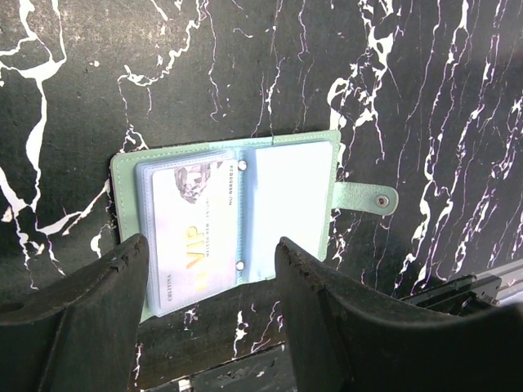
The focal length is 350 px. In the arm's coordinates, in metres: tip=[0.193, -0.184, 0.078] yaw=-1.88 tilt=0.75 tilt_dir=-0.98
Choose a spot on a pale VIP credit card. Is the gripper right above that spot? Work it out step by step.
Pale VIP credit card: pixel (194, 189)
Going straight down, the gripper lands at: (164, 207)
Error right in the image ≈ 0.019 m
Error up in the image ≈ 0.007 m
Image right, in the arm's axes = (cos(yaw), sin(yaw)) = (cos(-1.88), sin(-1.88)) = (-0.304, -0.953)
Image up, in the arm's axes = (-sin(yaw), cos(yaw)) = (0.953, -0.304)
Move = error right × image right + error up × image up = 0.019 × (-0.304, -0.953) + 0.007 × (0.953, -0.304) = (0.001, -0.020) m
Target = tip + move = (0.193, -0.184) + (0.001, -0.020) = (0.194, -0.204) m
Distance to move = √(0.001² + (-0.020)²) = 0.02002 m
Lined up (within 0.02 m)? 0.02002 ≥ 0.02, so no
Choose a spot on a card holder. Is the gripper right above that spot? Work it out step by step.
Card holder: pixel (288, 191)
Going straight down, the gripper lands at: (164, 207)
Error right in the image ≈ 0.088 m
Error up in the image ≈ -0.005 m (measured parallel to the ground, though from here the point appears above the landing spot)
Image right, in the arm's axes = (cos(yaw), sin(yaw)) = (cos(-1.88), sin(-1.88)) = (-0.304, -0.953)
Image up, in the arm's axes = (-sin(yaw), cos(yaw)) = (0.953, -0.304)
Move = error right × image right + error up × image up = 0.088 × (-0.304, -0.953) + (-0.005) × (0.953, -0.304) = (-0.032, -0.082) m
Target = tip + move = (0.193, -0.184) + (-0.032, -0.082) = (0.161, -0.266) m
Distance to move = √((-0.032)² + (-0.082)²) = 0.088 m
Lined up (within 0.02 m)? 0.088 ≥ 0.02, so no
